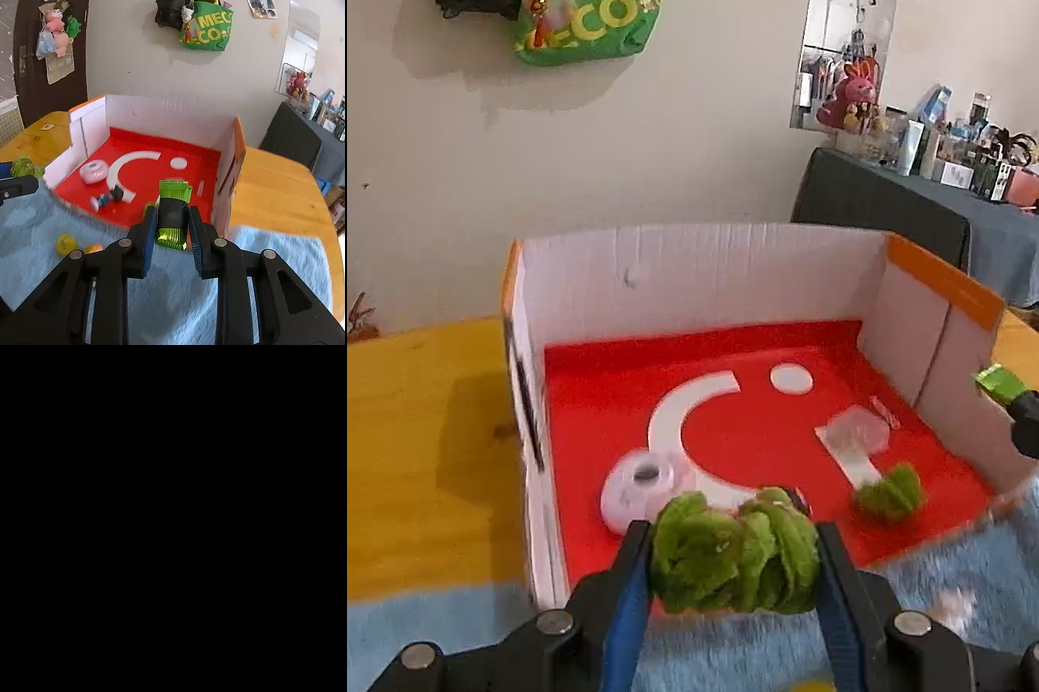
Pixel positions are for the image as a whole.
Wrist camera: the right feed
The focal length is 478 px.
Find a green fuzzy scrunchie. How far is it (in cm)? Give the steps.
Pixel: (737, 562)
Endpoints: (653, 550), (818, 551)
Span in the image = sqrt((818 - 653)^2 + (551 - 550)^2) = 165 px
True span ≈ 3.9 cm
Depth = focal length * true span / span in the image = 478 * 3.9 / 165 = 11.3 cm
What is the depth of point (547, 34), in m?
0.759
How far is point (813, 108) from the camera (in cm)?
117.0
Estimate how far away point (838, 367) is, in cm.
38.2
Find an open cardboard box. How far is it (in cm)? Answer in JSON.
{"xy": [701, 279], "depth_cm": 33.0}
